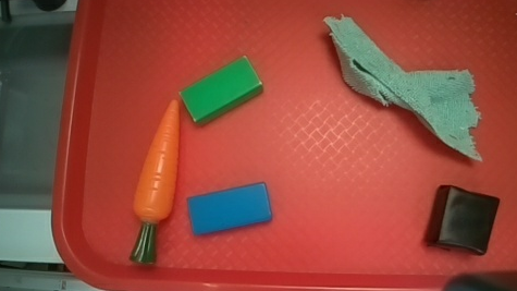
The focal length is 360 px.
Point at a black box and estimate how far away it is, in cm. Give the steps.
Position in the image: (463, 218)
Endpoints: (454, 248), (469, 192)
Apparent size = sqrt((469 - 454)**2 + (248 - 192)**2) = 58 px
Real size ~ 4.2 cm
Depth = focal length * real size / apparent size = 360 * 4.2 / 58 = 26.1 cm
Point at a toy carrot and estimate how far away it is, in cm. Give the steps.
Position in the image: (156, 179)
Endpoints: (139, 179), (174, 184)
Apparent size = sqrt((174 - 139)**2 + (184 - 179)**2) = 35 px
Real size ~ 2.6 cm
Depth = focal length * real size / apparent size = 360 * 2.6 / 35 = 26.7 cm
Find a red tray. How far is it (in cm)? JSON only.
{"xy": [314, 277], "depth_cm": 26.3}
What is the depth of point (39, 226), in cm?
28.0
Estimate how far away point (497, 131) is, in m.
0.279
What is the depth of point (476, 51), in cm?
28.3
